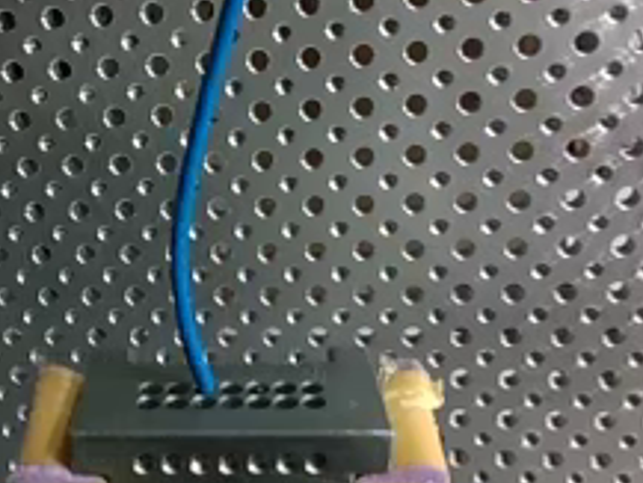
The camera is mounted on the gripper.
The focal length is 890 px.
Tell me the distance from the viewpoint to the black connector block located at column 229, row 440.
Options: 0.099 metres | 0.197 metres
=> 0.099 metres
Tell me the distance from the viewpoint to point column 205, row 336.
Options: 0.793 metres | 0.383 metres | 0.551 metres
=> 0.383 metres
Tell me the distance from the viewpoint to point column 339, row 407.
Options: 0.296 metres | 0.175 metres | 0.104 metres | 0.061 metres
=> 0.104 metres
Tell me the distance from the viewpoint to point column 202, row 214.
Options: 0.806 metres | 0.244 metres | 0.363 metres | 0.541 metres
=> 0.363 metres
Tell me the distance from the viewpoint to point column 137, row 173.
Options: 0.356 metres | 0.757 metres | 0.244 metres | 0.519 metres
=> 0.356 metres
